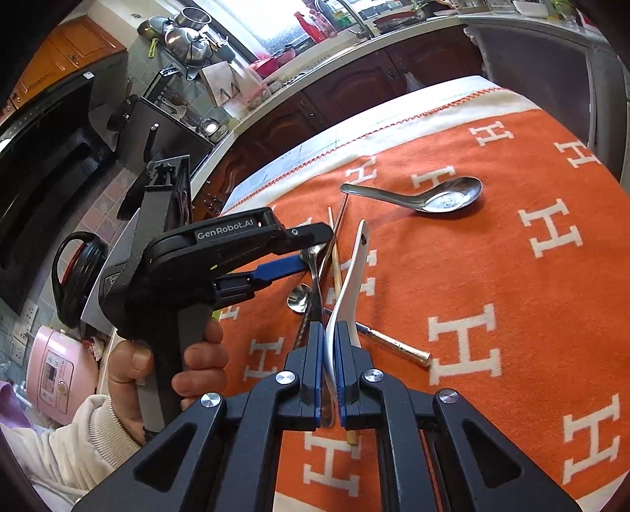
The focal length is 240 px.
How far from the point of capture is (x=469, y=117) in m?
0.23

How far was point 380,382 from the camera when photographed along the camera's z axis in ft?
0.25

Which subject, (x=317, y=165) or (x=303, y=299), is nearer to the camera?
(x=303, y=299)

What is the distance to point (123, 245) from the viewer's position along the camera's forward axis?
0.46 m

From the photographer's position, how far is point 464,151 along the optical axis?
20.7cm

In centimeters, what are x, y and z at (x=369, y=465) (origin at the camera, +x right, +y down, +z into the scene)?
(2.8, 12.4, 11.5)

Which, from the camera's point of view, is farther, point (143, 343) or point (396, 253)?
point (396, 253)

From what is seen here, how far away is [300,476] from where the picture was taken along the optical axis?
0.13 m

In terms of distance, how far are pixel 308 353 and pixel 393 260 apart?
122 millimetres

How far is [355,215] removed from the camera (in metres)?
0.25

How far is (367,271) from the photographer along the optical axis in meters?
0.20

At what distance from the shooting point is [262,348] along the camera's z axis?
22.6 centimetres

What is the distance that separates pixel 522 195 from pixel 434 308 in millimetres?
126

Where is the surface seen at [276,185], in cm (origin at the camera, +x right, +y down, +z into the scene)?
(-9.0, -15.7, 42.0)

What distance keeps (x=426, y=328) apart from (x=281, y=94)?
0.99m

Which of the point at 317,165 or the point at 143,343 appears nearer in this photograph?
the point at 143,343

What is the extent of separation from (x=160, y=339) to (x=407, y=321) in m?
0.17

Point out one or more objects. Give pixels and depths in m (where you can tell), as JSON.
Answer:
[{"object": "white ceramic spoon", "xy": [351, 276]}, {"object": "pink appliance", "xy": [55, 366]}, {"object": "steel soup spoon", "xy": [445, 199], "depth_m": 0.187}]
